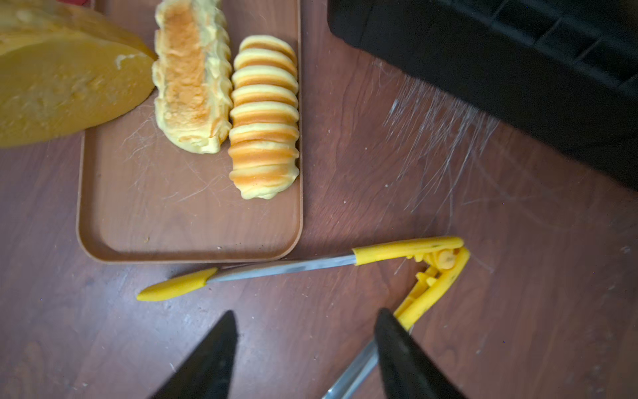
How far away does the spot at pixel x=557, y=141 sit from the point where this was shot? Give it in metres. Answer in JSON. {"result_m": 0.222}
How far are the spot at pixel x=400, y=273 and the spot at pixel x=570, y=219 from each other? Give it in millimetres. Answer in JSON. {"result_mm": 186}
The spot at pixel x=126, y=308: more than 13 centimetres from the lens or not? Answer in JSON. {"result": true}
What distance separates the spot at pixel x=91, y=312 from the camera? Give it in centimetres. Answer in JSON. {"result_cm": 22.4}
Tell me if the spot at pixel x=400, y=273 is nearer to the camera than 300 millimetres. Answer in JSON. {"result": true}
